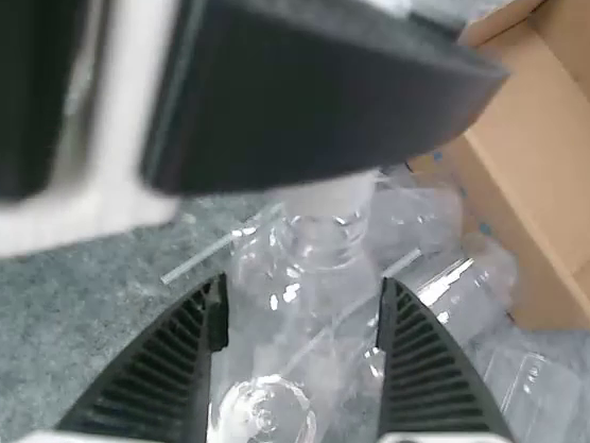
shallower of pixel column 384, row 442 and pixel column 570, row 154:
pixel column 384, row 442
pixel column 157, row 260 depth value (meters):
0.229
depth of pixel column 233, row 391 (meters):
0.221
